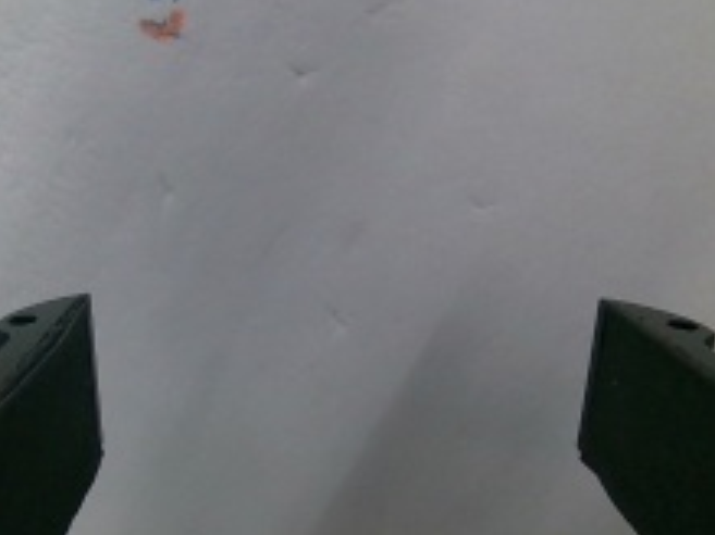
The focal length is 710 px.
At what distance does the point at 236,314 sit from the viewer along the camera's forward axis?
14.7cm

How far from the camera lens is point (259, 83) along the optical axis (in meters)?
0.14

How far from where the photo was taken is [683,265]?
0.14 m

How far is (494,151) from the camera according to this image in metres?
0.14

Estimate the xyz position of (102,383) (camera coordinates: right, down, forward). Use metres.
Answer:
(-0.057, 0.026, 0.151)

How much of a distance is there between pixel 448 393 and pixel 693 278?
0.165 ft

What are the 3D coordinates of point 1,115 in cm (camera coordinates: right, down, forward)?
(-7.6, -3.2, 14.4)

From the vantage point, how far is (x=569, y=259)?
142 mm

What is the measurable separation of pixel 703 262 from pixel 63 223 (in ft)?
0.42

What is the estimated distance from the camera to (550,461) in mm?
148

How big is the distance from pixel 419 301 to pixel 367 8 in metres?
0.06

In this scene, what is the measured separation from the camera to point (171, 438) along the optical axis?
0.498 ft

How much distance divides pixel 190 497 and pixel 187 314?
0.138 ft

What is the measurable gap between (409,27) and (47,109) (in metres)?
0.07

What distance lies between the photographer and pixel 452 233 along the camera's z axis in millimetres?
143

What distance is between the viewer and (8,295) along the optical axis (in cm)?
15.0

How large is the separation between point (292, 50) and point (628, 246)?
0.07 meters

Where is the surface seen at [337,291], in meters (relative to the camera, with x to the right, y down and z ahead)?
(-0.004, 0.005, 0.145)
